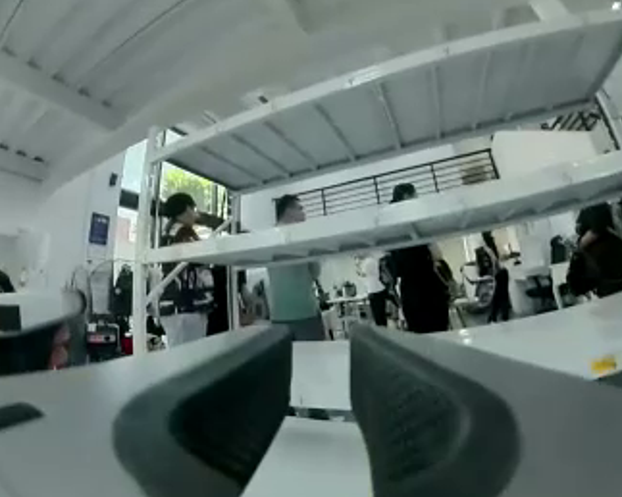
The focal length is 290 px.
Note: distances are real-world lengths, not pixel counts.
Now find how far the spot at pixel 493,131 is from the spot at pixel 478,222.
Looks like 44.5 cm.
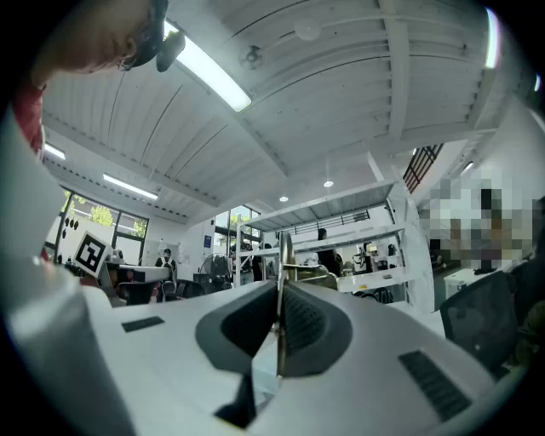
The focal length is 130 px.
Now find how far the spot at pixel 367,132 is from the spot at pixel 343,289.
Looks like 220.5 cm.
